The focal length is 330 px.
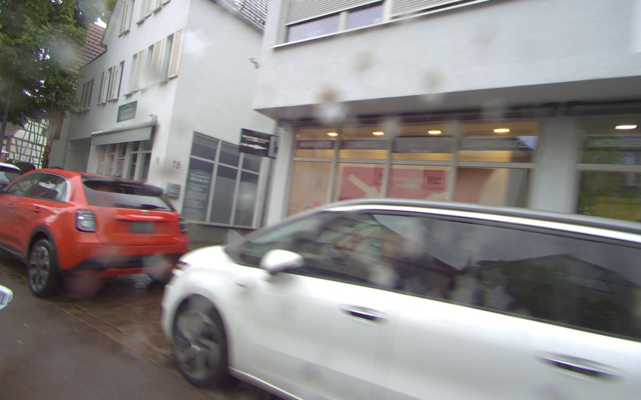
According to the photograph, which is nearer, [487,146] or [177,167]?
[487,146]

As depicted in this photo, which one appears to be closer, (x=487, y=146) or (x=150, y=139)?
(x=487, y=146)

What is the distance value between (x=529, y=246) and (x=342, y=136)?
5228 millimetres

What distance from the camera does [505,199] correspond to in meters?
5.80

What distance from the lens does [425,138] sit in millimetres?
5790

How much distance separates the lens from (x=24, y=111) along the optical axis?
12.8 meters

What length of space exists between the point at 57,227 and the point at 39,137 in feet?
162

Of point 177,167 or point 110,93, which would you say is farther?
point 110,93

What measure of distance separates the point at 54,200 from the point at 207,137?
21.9 feet

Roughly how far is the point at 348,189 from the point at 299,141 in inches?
59.7

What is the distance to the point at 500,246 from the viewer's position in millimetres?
1792

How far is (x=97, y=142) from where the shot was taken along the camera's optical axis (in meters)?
12.9

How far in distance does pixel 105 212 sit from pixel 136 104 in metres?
8.79

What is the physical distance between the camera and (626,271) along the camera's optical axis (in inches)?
59.4

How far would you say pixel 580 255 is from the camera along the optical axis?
166 centimetres

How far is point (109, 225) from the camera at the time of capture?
4.02m

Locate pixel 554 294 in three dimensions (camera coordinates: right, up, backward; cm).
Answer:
(189, -67, -267)

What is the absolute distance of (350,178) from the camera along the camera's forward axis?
7549 millimetres

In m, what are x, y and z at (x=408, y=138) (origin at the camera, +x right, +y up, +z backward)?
(1.55, 1.23, -5.92)

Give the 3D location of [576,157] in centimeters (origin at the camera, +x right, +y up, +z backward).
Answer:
(351, 68, -454)

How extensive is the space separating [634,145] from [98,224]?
674cm

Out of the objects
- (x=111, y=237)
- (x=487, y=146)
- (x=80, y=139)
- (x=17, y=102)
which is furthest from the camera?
(x=80, y=139)

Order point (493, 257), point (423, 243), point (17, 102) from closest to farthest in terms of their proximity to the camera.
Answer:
point (493, 257)
point (423, 243)
point (17, 102)
